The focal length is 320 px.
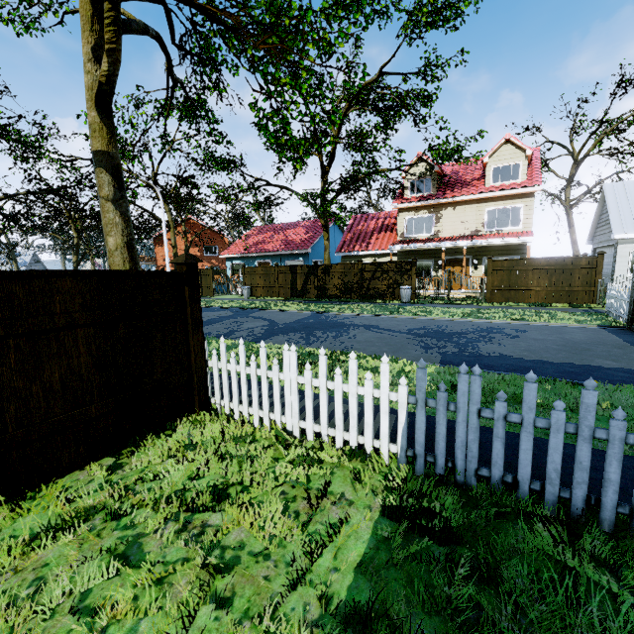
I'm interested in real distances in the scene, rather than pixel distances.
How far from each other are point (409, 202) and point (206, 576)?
23.2 meters

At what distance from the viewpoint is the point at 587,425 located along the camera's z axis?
2.49 m

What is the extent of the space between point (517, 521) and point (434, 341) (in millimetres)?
7254

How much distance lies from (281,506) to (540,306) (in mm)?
17204

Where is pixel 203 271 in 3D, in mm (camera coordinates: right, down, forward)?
(-9918, -3941, 27719)

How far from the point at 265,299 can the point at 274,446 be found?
66.2 feet

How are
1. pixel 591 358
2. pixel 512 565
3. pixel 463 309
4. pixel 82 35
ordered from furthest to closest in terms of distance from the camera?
1. pixel 463 309
2. pixel 82 35
3. pixel 591 358
4. pixel 512 565

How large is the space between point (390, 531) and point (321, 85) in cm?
1527

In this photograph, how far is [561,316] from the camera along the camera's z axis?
12.6 m

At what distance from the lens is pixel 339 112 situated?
13.9 m

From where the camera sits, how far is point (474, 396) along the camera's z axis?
2.88 meters

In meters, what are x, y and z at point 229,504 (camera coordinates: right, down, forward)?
(-0.76, 1.62, 2.74)

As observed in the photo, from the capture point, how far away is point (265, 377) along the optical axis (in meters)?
4.14

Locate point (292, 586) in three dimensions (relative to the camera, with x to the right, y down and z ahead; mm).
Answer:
(-158, 1760, 2066)

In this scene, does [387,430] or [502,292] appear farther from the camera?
[502,292]

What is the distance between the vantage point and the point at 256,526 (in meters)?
2.48

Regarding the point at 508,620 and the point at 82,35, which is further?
the point at 82,35

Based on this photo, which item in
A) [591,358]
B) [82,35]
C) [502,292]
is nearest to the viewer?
[591,358]

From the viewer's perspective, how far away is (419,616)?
6.17 ft

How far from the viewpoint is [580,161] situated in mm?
29078

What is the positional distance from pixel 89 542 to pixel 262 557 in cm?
137

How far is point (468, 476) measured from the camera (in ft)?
9.87

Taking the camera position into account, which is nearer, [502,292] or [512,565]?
[512,565]
